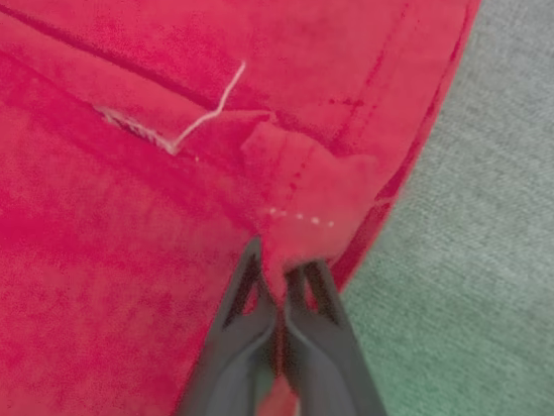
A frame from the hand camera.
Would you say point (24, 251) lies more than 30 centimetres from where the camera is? nope
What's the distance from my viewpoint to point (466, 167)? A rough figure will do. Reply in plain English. I'd say 14 centimetres.
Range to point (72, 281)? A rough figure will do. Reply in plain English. Somewhere near 12 centimetres.
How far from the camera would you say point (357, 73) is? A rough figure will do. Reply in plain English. About 13 centimetres.
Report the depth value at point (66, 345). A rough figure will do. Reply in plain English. Looks like 12 centimetres.
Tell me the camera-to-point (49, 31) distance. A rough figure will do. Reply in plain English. Estimated at 13 centimetres.
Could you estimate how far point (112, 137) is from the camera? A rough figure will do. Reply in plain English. I'd say 12 centimetres.
